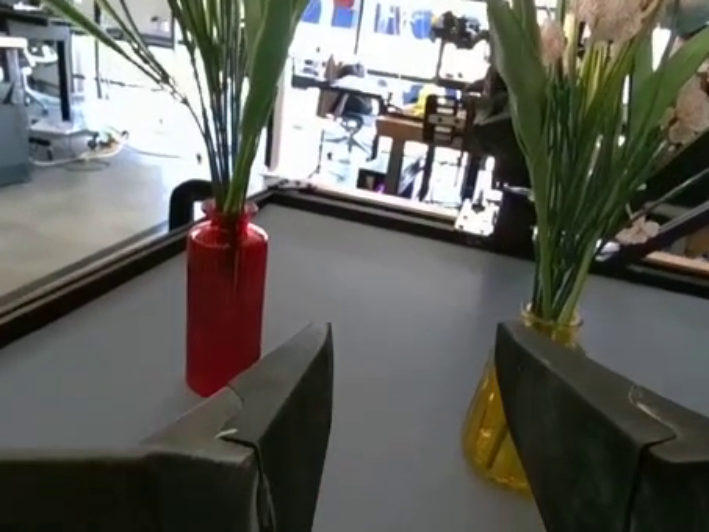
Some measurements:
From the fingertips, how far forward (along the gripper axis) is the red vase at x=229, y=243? 0.213m
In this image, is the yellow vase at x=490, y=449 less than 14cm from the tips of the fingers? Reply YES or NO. NO
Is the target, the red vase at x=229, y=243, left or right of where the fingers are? left
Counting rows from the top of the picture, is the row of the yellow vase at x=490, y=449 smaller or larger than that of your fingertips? larger
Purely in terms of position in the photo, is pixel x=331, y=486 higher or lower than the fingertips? lower
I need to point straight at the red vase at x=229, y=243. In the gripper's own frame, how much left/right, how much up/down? left: 0.100m, down: 0.047m
